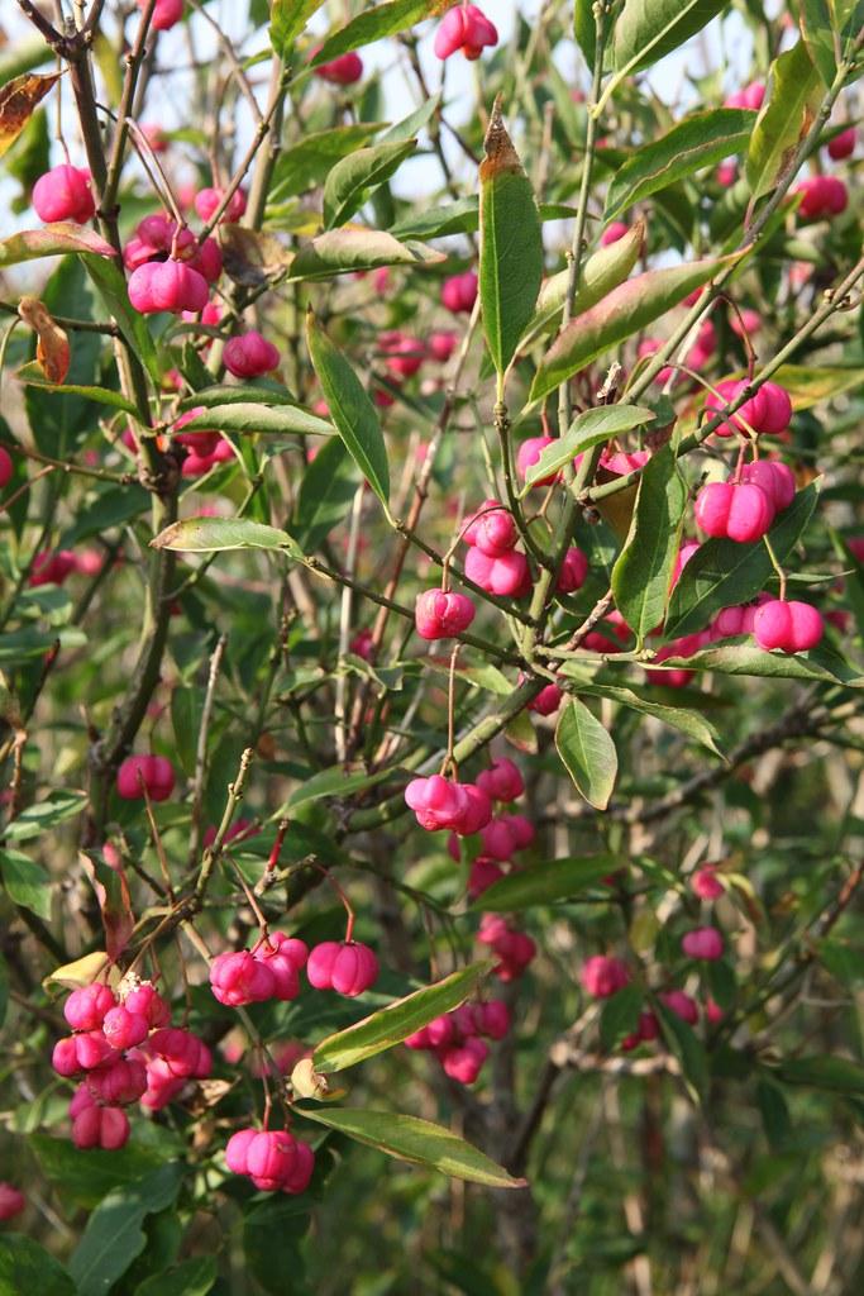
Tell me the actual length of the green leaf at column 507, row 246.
4.4 centimeters, roughly.
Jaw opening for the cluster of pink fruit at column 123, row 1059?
Just about 2.8 centimeters.
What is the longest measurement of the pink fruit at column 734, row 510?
I'd say 1.3 centimeters.
